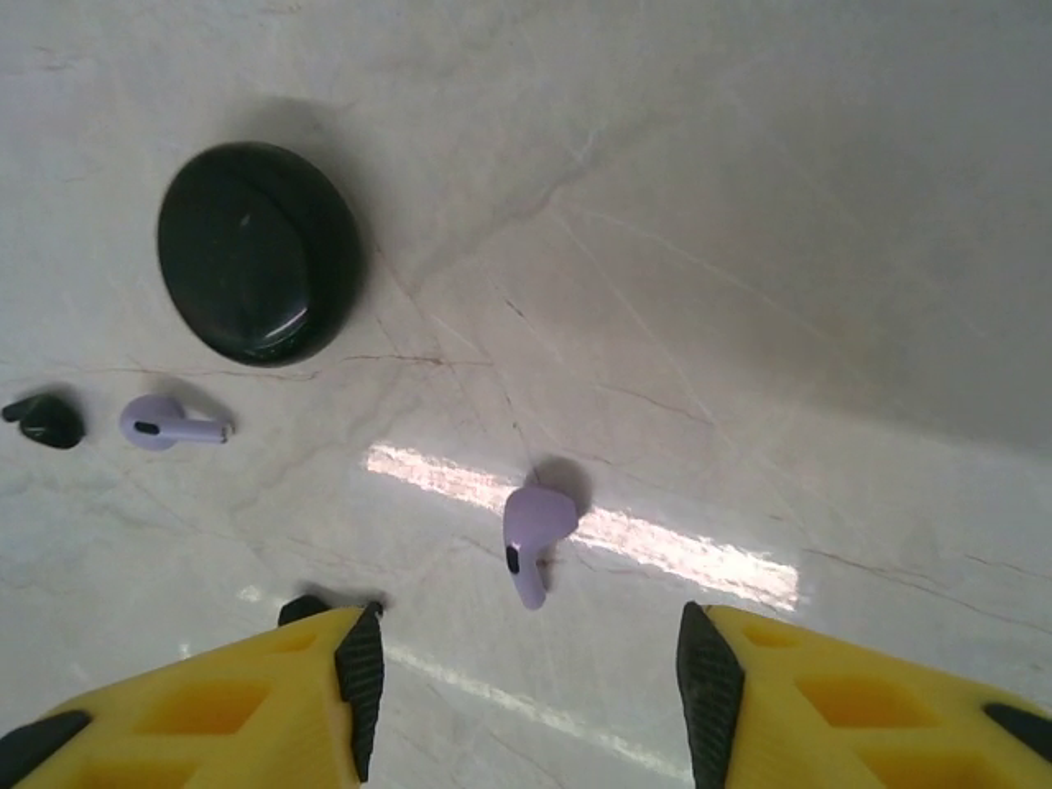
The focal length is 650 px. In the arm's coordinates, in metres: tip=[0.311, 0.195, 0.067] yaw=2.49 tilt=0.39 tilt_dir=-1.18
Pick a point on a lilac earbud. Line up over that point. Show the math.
Lilac earbud: pixel (538, 513)
Going straight down, the gripper lands at: (611, 493)
Gap right in the picture: about -0.014 m
Gap up in the picture: about -0.003 m
Picture right, in the arm's axes = (cos(yaw), sin(yaw)) = (cos(2.49), sin(2.49)) = (-0.795, 0.606)
Picture up, in the arm's axes = (-sin(yaw), cos(yaw)) = (-0.606, -0.795)
Move = gap right * picture right + gap up * picture up = -0.014 * (-0.795, 0.606) + (-0.003) * (-0.606, -0.795) = (0.013, -0.006) m
New position = tip + move = (0.311, 0.195) + (0.013, -0.006) = (0.324, 0.189) m
Distance to move = sqrt(0.013^2 + (-0.006)^2) = 0.014 m
Lined up before moving (within 0.02 m)? 0.014 < 0.02, so yes
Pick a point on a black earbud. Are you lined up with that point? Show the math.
Black earbud: pixel (45, 418)
Going straight down, the gripper lands at: (611, 493)
Gap right in the picture: about -0.174 m
Gap up in the picture: about 0.003 m
Picture right, in the arm's axes = (cos(yaw), sin(yaw)) = (cos(2.49), sin(2.49)) = (-0.795, 0.606)
Picture up, in the arm's axes = (-sin(yaw), cos(yaw)) = (-0.606, -0.795)
Move = gap right * picture right + gap up * picture up = -0.174 * (-0.795, 0.606) + 0.003 * (-0.606, -0.795) = (0.137, -0.108) m
New position = tip + move = (0.311, 0.195) + (0.137, -0.108) = (0.448, 0.087) m
Distance to move = sqrt(0.137^2 + (-0.108)^2) = 0.174 m
Lined up (within 0.02 m)? 0.174 >= 0.02, so no
